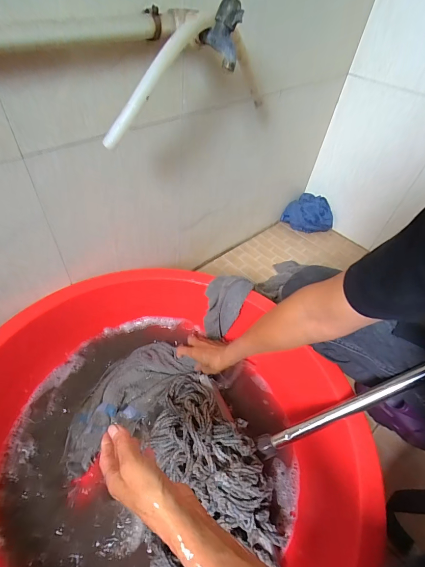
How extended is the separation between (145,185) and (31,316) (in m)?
0.356

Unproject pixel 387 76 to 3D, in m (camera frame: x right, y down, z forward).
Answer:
(0.457, -0.539, 0.877)

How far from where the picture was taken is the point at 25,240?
494 mm

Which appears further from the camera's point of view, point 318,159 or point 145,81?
point 318,159

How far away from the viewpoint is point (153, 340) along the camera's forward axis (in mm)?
698

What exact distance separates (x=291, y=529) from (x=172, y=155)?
2.421 ft

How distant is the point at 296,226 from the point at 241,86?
609mm

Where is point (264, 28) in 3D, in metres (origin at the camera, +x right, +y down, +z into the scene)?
(0.093, -0.474, 0.613)

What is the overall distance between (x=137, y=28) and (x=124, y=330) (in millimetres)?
537

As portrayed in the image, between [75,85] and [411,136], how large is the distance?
0.926 m

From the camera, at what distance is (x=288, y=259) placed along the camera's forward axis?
103.1 centimetres

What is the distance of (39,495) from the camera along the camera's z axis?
1.483 ft

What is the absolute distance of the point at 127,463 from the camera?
262 mm

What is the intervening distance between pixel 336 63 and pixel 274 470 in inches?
40.84

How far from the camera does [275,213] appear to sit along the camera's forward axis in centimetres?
120.0

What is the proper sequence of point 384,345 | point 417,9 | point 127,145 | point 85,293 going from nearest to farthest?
point 384,345
point 127,145
point 85,293
point 417,9

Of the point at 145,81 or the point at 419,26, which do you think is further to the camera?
the point at 419,26

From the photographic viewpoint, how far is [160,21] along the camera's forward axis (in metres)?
0.434

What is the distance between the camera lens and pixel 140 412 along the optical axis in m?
0.562

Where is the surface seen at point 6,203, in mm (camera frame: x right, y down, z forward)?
(-316, -120, 439)

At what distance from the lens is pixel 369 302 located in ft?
1.036

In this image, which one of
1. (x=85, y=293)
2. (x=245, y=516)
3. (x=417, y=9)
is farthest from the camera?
(x=417, y=9)

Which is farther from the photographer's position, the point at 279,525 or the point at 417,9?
the point at 417,9
